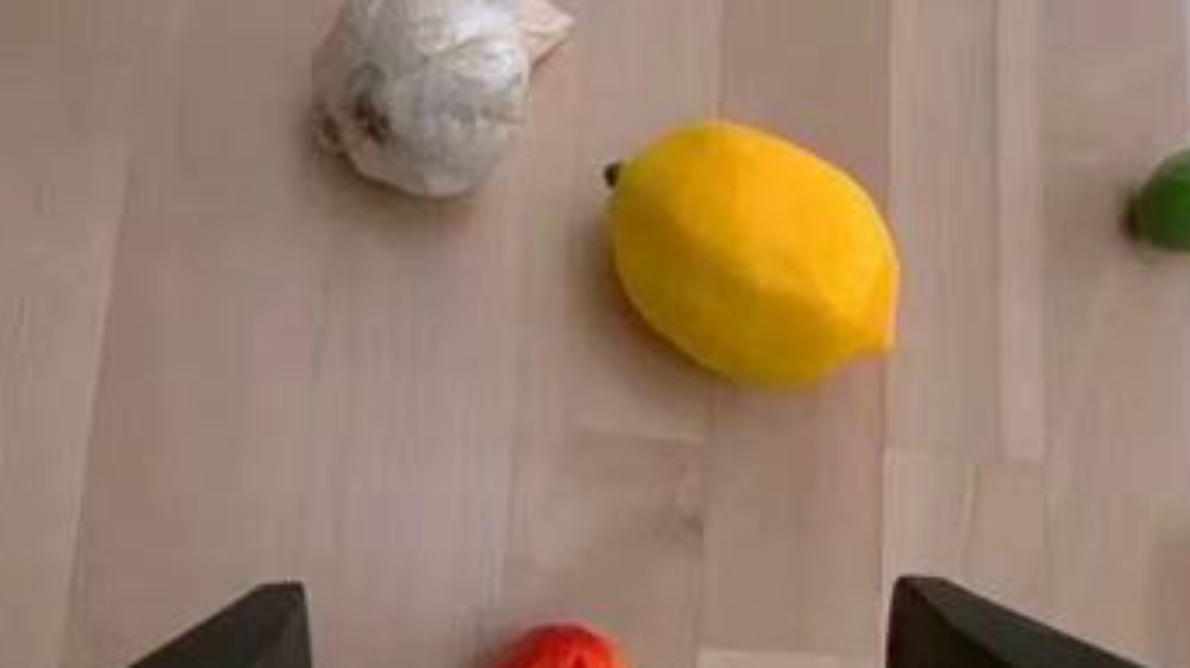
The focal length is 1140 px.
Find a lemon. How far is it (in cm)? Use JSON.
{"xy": [750, 250], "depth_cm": 23.6}
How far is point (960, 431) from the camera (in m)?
0.290
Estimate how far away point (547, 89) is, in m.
0.281
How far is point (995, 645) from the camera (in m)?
0.089
